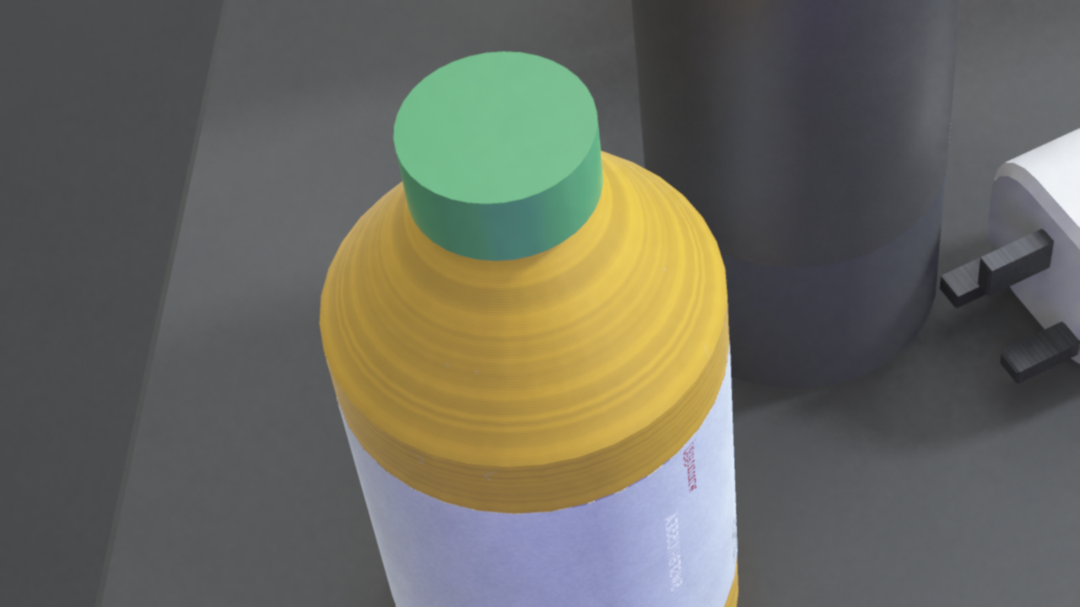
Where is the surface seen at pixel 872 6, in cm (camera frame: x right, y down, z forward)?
(5.6, -5.0, 36.6)

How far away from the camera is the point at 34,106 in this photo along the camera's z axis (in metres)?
1.76

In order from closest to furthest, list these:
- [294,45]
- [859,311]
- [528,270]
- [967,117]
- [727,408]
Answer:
[528,270], [727,408], [859,311], [967,117], [294,45]

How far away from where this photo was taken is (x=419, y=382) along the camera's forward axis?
0.33 m

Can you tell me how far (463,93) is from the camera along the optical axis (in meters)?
0.33

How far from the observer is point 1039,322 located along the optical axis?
17.77 inches

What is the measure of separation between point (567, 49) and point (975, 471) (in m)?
0.15

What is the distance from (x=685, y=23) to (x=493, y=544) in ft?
0.32

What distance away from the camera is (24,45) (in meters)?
1.81

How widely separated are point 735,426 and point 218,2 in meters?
1.43

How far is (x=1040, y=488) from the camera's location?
1.410ft

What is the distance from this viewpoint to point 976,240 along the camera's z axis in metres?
0.47

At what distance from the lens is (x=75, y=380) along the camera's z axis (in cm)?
159.0

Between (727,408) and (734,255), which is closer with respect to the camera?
(727,408)

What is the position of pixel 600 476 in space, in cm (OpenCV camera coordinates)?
(0.9, 2.7, 33.9)

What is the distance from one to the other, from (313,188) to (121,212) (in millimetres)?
1222

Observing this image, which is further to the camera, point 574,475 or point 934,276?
point 934,276

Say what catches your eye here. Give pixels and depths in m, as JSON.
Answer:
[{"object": "bottle", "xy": [534, 358], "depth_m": 0.328}]
